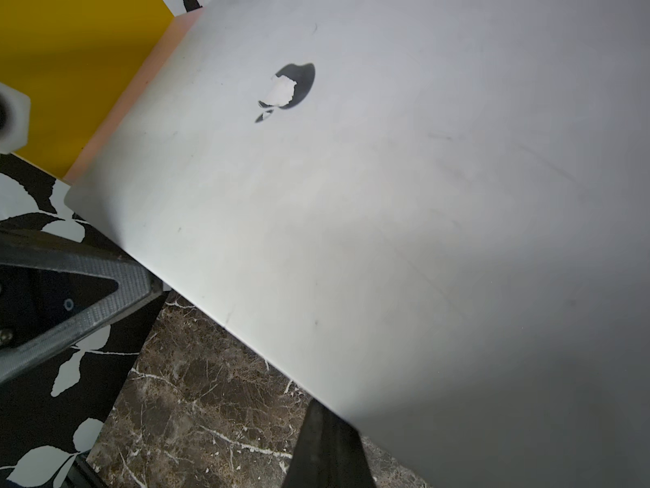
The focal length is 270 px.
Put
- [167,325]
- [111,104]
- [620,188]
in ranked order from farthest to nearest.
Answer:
[167,325] → [111,104] → [620,188]

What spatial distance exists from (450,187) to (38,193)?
725mm

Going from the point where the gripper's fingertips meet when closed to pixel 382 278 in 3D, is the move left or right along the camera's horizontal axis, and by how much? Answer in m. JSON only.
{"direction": "right", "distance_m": 0.017}

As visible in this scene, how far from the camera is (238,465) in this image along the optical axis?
48.6cm

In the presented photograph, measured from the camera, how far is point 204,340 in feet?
2.043

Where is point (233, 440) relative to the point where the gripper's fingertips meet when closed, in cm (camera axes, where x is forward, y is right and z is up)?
(41.4, -17.4, -29.3)

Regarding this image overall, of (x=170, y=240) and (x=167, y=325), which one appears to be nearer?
(x=170, y=240)

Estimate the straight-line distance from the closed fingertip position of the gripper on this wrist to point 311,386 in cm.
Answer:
1.5

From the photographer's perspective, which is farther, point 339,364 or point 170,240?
point 170,240

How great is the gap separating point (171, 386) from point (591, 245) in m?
0.741

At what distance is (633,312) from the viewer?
60 millimetres

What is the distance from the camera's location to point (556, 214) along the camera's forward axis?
7.2 centimetres

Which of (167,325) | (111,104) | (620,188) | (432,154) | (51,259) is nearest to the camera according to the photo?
(620,188)

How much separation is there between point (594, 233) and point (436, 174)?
4.3 cm

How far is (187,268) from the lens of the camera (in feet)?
0.397

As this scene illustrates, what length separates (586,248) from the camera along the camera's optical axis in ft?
0.218

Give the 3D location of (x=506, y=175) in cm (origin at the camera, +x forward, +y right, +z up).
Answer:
(8.1, 5.3, 1.9)

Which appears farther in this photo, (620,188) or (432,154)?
(432,154)

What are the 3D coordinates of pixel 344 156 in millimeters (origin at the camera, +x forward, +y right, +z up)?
(114, 8, 34)

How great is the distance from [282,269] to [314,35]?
4.94 inches

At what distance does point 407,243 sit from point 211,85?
16.7cm

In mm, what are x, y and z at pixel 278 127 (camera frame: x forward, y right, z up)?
(133, -23, 52)

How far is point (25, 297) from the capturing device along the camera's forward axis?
127mm

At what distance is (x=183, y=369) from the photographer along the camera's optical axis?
0.613 meters

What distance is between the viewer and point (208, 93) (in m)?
0.178

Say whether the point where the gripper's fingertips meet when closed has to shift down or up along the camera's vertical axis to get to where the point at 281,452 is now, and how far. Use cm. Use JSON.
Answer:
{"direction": "down", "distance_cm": 28.7}

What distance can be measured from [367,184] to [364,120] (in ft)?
0.102
